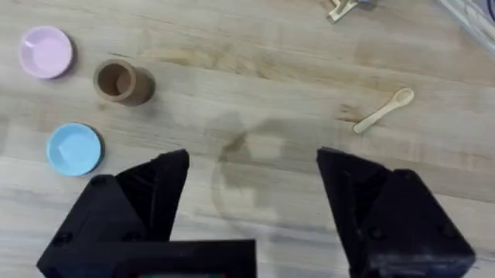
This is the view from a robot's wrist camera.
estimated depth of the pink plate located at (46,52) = 16.9 inches
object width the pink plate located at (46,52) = 3.3 inches
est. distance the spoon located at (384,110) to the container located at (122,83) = 15.8 inches
